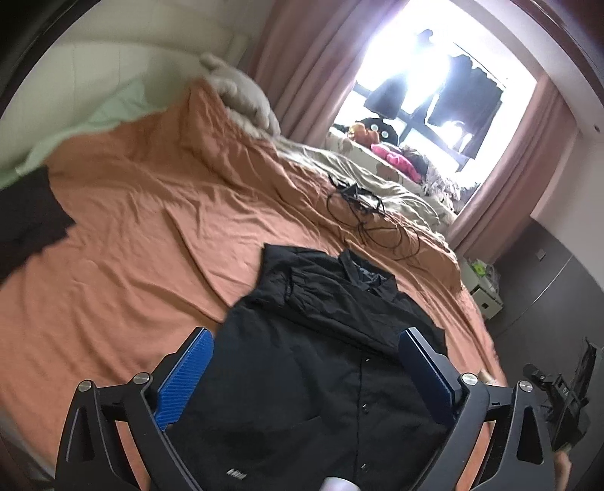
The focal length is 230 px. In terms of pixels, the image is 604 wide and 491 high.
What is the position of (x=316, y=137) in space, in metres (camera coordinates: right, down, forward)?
(0.091, -0.802, 1.337)

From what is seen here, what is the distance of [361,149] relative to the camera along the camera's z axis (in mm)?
1402

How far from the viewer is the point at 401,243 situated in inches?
30.36

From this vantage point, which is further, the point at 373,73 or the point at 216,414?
the point at 373,73

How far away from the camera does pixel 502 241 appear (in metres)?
1.385

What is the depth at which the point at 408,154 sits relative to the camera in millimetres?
1526

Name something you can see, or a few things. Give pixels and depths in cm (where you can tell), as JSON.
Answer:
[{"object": "window sill clutter", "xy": [393, 158]}, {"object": "black button-up shirt", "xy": [325, 339], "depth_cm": 37.6}, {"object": "dark garment", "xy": [26, 215]}, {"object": "orange bedspread", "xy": [132, 245], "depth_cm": 33.4}]

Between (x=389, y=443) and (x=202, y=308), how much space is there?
0.348 meters

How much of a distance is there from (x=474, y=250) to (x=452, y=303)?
3.728 ft

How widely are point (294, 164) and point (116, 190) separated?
604mm

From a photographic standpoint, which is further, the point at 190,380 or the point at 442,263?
the point at 442,263

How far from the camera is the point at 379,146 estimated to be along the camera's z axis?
1550 millimetres

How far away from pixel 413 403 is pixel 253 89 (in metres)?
1.196

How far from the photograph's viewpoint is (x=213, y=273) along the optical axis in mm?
388

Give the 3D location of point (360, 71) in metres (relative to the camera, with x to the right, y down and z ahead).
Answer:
(0.358, -1.183, 1.052)

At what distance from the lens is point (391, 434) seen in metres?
0.265

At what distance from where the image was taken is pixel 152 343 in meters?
0.235

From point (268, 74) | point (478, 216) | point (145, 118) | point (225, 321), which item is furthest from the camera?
point (478, 216)
